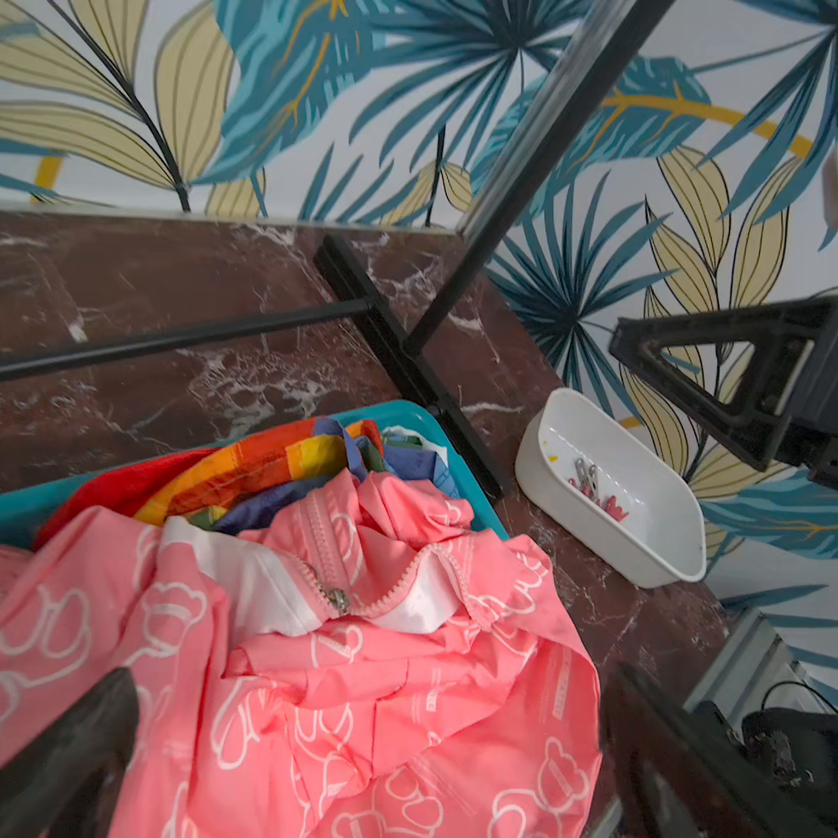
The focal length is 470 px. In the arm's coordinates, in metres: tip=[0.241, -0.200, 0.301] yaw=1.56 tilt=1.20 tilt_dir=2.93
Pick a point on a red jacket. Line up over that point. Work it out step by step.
Red jacket: pixel (106, 492)
Where the gripper would land: (213, 756)
Error right in the image ≈ -0.076 m
Error up in the image ≈ 0.113 m
Image right, in the arm's axes = (cos(yaw), sin(yaw)) = (cos(1.56), sin(1.56)) = (0.011, 1.000)
Image up, in the arm's axes = (-sin(yaw), cos(yaw)) = (-1.000, 0.011)
Move = error right × image right + error up × image up = -0.076 × (0.011, 1.000) + 0.113 × (-1.000, 0.011) = (-0.114, -0.075) m
Goal = tip + move = (0.241, -0.200) + (-0.114, -0.075) = (0.127, -0.275) m
Distance to move = √((-0.114)² + (-0.075)²) = 0.136 m
Lined up before the move (within 0.02 m)? 0.136 ≥ 0.02, so no
